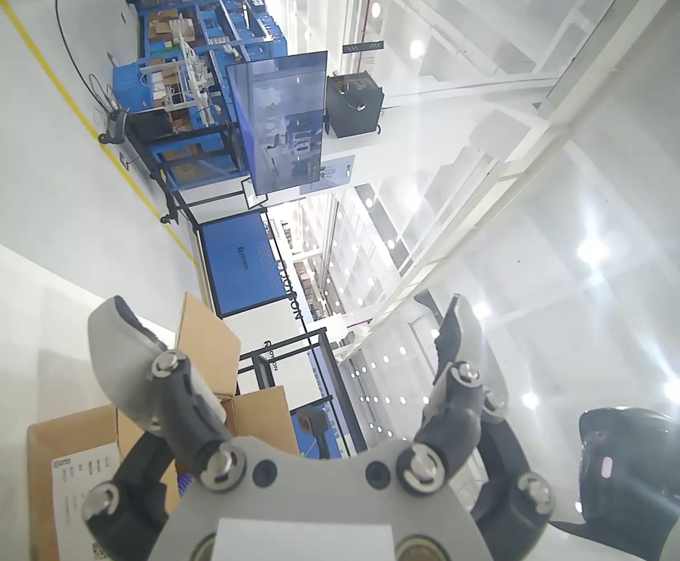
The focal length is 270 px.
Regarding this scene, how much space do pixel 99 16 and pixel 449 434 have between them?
3699 millimetres

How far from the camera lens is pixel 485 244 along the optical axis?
465.7 cm

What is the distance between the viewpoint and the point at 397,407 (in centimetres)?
628.1

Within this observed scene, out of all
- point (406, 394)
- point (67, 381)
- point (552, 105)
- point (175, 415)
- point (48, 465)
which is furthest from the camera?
point (406, 394)

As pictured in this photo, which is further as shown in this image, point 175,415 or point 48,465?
point 48,465

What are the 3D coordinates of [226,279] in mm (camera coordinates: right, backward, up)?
(-1509, -3463, 19)

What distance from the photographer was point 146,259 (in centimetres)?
204.0

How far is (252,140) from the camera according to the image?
8.057ft

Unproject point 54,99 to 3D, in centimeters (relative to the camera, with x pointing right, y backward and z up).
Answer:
(-161.9, -128.1, 103.9)

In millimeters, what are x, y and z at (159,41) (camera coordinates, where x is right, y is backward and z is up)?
(-2116, -2831, 2821)

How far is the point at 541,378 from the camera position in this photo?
167.03 inches

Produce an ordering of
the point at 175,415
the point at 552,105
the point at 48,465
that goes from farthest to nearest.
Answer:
the point at 552,105, the point at 48,465, the point at 175,415

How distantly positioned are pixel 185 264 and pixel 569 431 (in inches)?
232.04

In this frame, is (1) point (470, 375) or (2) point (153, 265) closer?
(1) point (470, 375)

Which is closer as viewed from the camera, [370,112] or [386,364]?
[370,112]

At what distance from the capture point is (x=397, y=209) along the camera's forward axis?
5.136 m

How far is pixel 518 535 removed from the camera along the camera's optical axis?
0.190 ft

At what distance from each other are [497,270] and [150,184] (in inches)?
198.46

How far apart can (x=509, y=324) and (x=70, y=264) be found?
5.413 meters

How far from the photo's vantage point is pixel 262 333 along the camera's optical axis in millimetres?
3253

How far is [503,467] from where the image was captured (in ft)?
0.235

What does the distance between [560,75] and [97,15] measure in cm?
432.0

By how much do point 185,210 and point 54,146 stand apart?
2.158 m
